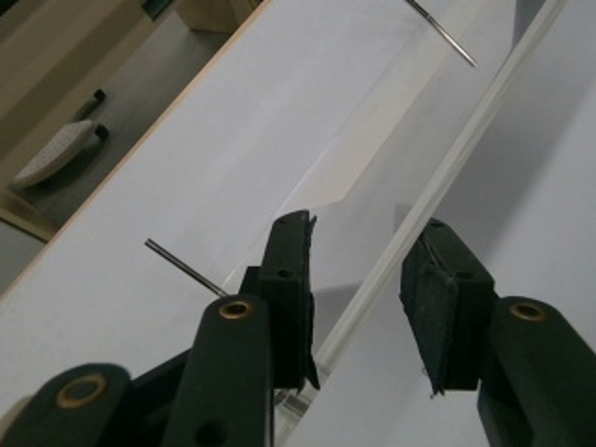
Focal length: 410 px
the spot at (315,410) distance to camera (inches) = 9
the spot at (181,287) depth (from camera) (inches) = 13
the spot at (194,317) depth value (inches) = 12
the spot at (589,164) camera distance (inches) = 10
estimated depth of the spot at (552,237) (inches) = 9
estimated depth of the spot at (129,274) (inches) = 15
